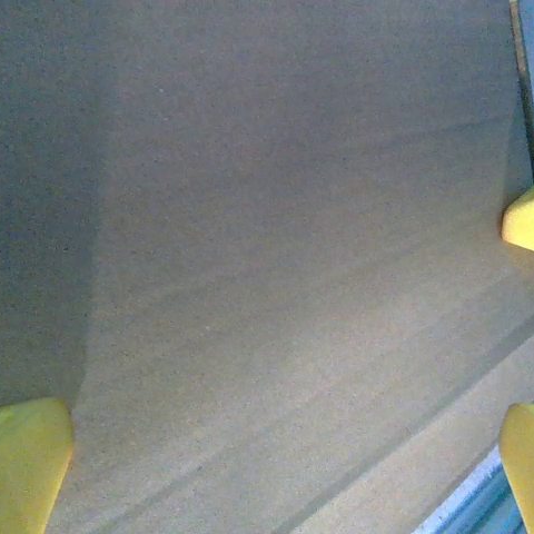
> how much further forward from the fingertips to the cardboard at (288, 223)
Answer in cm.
The approach depth from the fingertips to the cardboard at (288, 223) is about 5.4 cm.
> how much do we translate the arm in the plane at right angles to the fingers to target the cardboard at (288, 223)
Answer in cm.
Aligning the claw with the cardboard at (288, 223) in the tool frame takes 0.1 cm to the right and 2.5 cm up.
